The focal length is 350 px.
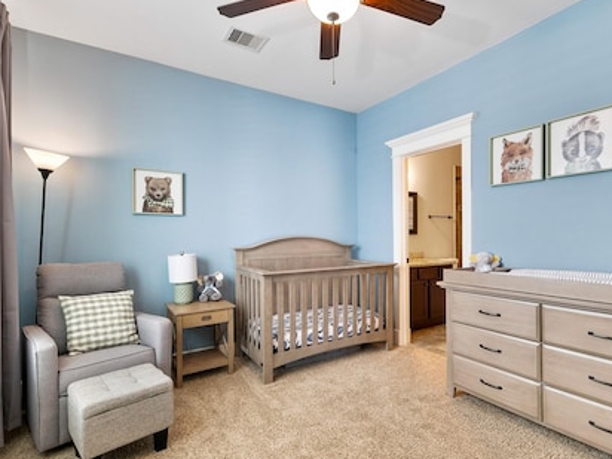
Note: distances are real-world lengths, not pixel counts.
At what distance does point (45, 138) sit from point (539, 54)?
3825 millimetres

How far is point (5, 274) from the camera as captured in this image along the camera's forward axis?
2192 millimetres

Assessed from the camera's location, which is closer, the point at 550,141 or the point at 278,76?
the point at 550,141

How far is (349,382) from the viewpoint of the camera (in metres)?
2.83

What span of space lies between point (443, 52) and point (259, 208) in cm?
229

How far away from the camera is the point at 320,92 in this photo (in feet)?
12.6

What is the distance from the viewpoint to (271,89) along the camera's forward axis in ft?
12.4

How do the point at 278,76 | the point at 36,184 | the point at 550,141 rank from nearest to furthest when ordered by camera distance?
the point at 550,141 → the point at 36,184 → the point at 278,76

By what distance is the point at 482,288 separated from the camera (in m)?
2.29

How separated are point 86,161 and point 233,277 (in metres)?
1.61

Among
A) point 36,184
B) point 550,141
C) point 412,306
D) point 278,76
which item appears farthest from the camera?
point 412,306

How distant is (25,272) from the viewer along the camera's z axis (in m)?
2.86

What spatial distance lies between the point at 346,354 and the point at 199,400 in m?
1.45

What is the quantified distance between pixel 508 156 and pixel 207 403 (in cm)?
295

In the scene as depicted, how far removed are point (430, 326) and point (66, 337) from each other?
365cm

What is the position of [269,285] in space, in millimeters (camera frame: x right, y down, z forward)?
(-279, 463, 2940)

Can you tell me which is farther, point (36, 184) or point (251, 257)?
point (251, 257)

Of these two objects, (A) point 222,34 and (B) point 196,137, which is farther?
(B) point 196,137

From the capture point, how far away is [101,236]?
10.2ft

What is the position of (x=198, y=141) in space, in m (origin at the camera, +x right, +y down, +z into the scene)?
(-1.02, -0.85, 3.51)

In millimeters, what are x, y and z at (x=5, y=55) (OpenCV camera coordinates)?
(-1804, -1056, 2292)

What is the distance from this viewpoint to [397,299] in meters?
3.81

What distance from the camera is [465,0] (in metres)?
2.26
